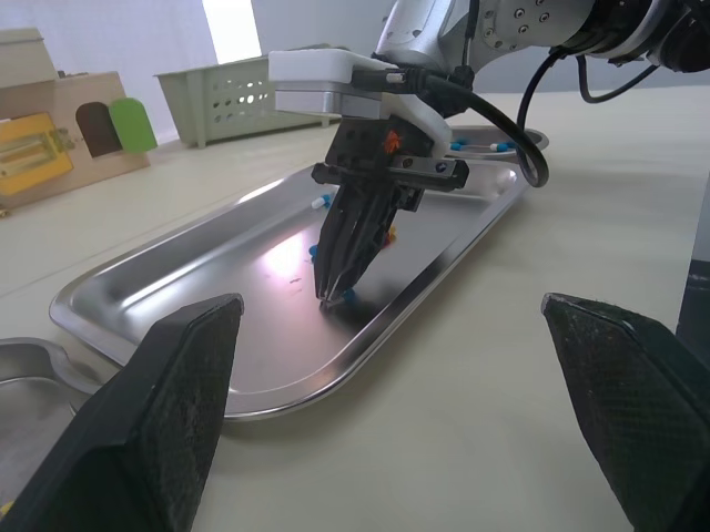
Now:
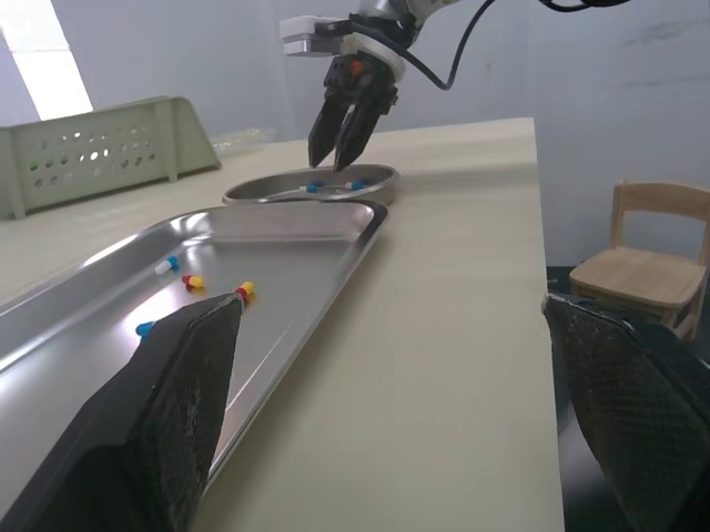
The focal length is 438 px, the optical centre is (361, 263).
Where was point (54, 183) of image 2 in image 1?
[230, 119]
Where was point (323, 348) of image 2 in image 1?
[451, 293]
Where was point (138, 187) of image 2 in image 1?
[295, 129]
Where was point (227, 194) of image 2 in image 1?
hidden
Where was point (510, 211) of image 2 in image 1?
[668, 192]
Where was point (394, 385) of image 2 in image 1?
[512, 335]
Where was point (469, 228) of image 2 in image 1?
[616, 205]
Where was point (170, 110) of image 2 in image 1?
hidden
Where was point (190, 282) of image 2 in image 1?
hidden
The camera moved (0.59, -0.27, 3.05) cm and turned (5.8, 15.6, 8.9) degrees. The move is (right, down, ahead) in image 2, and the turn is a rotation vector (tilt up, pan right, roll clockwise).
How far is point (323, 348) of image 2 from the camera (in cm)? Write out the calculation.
Same point in image 1: (451, 293)
Lens distortion: small
Without the rotation = (451, 293) rotated by (-5.8, -15.6, -8.9) degrees = (338, 332)
Disparity in y = 332 - 348 = -16 px
Pixels from centre = 332 - 263 = 69 px
Depth = (focal length * move down - pixels from centre * move ahead) / disparity = (438 * (-0.27) - 69 * 3.05) / (-16) = (-118.26 - 210.45) / (-16) = -328.71 / (-16) = 20.5 cm
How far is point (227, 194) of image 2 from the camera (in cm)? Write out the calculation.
Same point in image 1: hidden, so can't triangulate
Depth by eye ~ 43.3 cm
